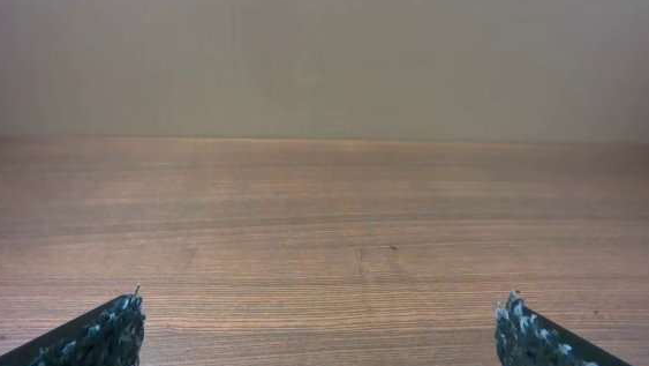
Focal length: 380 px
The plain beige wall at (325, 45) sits 0.562 metres from the camera.
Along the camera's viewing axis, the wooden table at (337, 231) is 0.411 metres out.
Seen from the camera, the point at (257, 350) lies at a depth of 0.280 metres.
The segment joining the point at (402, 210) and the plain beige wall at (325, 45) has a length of 0.279 metres.
